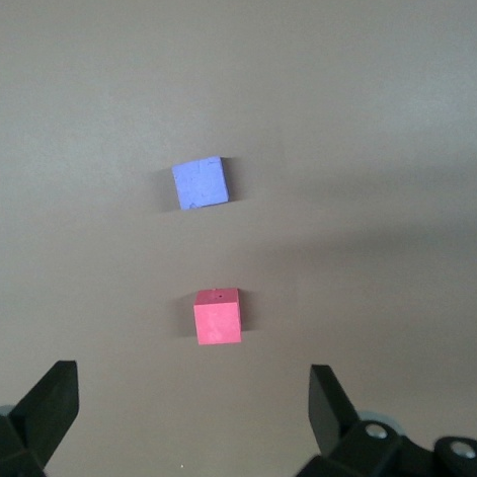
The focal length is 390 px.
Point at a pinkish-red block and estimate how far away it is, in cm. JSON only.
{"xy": [217, 307], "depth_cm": 53.7}
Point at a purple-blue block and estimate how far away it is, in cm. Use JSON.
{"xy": [201, 185], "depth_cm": 50.4}
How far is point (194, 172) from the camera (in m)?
0.501
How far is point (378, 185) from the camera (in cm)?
55.1
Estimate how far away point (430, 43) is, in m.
0.513
